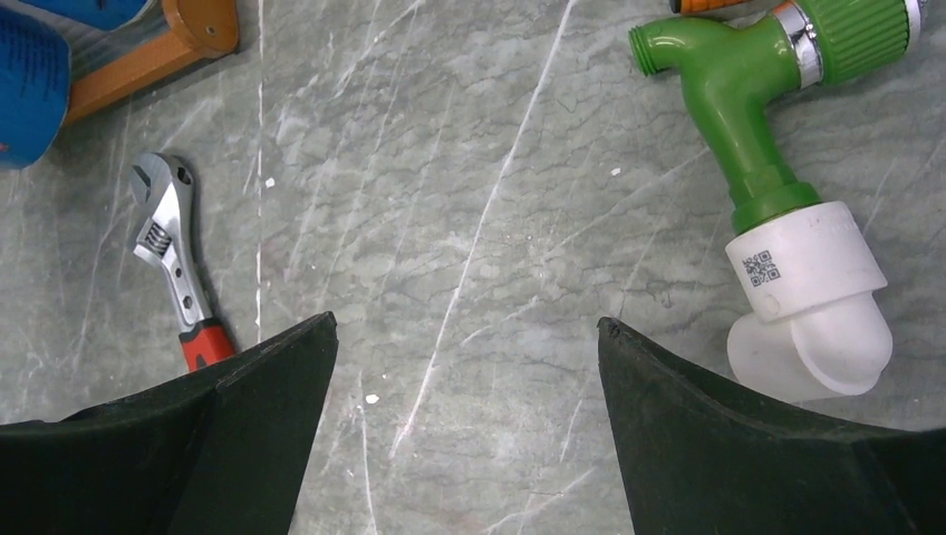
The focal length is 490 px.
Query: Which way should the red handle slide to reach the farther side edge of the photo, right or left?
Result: right
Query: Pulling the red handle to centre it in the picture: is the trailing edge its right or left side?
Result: left
